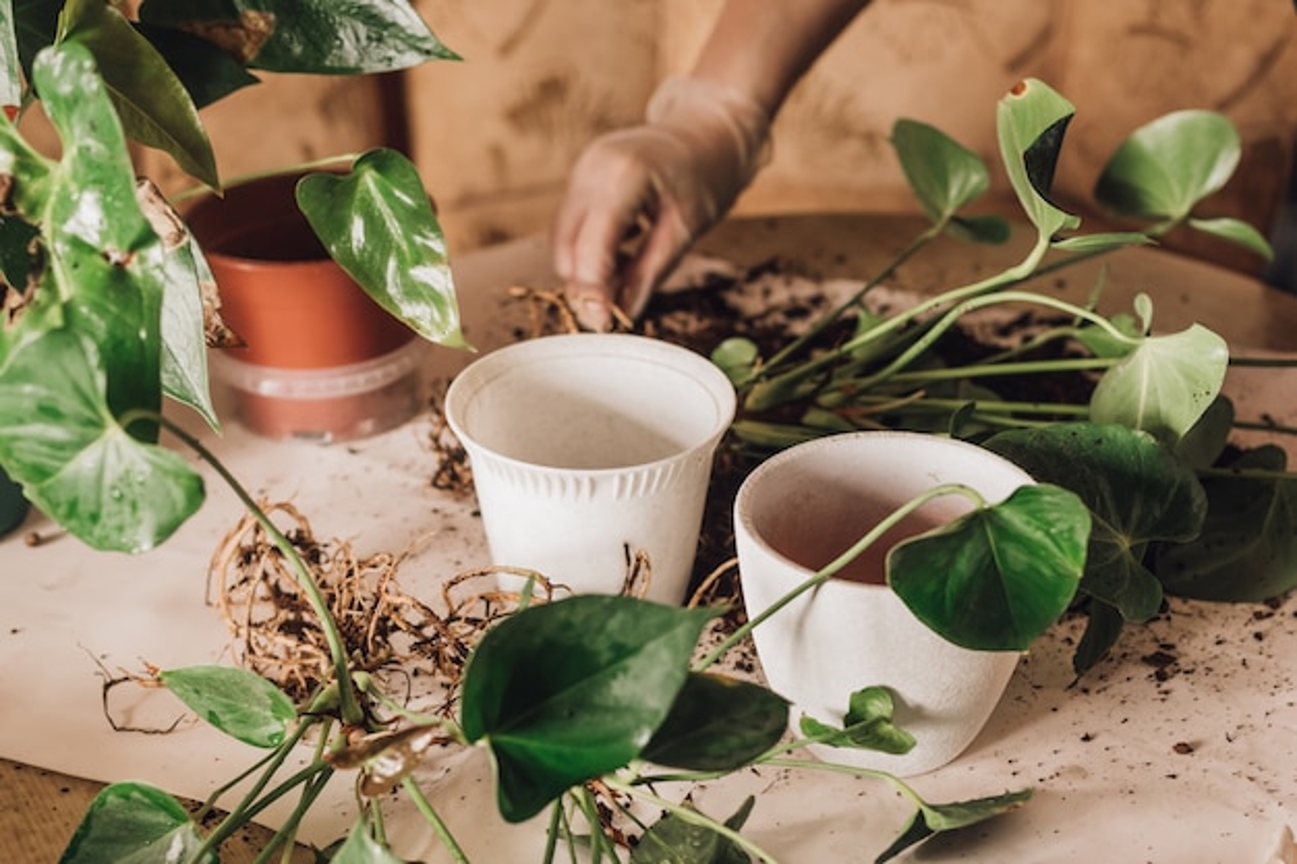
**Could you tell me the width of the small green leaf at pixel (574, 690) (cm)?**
about 6.5 centimeters

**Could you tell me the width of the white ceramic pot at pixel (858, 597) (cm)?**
about 13.0 centimeters

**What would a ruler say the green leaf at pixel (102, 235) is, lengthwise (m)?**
about 0.130 meters

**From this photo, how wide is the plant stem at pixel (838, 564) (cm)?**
about 0.5 centimeters

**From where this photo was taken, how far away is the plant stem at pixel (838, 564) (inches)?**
about 34.0 inches

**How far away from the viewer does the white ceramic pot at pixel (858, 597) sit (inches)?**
about 34.9 inches

